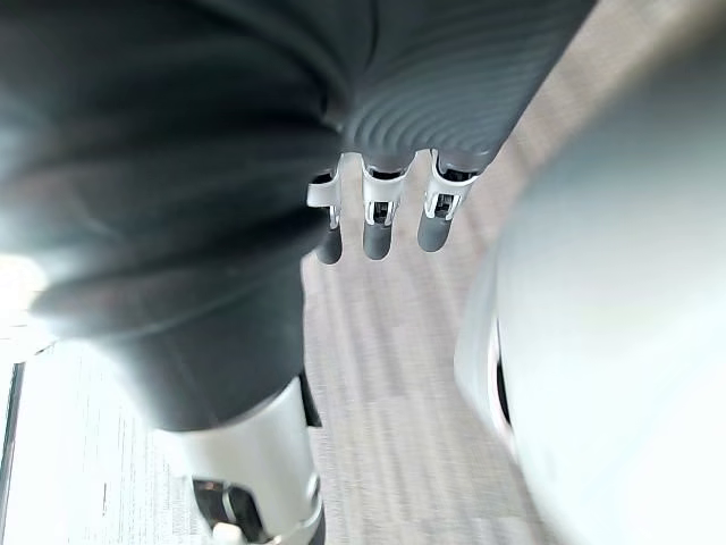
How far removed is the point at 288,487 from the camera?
6.8 centimetres

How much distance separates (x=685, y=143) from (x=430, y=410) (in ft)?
1.732

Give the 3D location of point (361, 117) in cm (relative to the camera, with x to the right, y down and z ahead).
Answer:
(0.1, -3.7, 7.5)

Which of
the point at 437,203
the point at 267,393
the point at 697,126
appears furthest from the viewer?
the point at 437,203

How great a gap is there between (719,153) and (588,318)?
6.8cm

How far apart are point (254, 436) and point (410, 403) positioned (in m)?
0.559

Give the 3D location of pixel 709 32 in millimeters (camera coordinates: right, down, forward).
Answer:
(174, -125, 159)

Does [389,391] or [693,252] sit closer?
[693,252]

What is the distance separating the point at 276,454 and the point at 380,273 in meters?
0.614

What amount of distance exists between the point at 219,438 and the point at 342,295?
658mm

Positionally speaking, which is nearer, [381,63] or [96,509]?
[381,63]

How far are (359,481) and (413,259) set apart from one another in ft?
1.340

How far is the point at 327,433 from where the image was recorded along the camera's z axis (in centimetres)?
66.4

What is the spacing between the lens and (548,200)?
114 millimetres

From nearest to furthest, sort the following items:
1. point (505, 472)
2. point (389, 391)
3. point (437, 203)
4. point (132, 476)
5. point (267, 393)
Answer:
1. point (267, 393)
2. point (437, 203)
3. point (505, 472)
4. point (389, 391)
5. point (132, 476)

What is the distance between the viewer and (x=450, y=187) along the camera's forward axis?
0.465 ft

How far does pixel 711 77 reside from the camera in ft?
0.419

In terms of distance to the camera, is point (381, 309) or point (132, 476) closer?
point (381, 309)

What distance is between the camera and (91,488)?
1.115 m

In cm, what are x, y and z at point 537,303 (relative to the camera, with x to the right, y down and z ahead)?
(5.1, 0.5, 9.6)

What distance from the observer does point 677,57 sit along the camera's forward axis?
15.6 centimetres

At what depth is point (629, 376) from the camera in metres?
0.102

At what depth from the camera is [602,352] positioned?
0.357ft
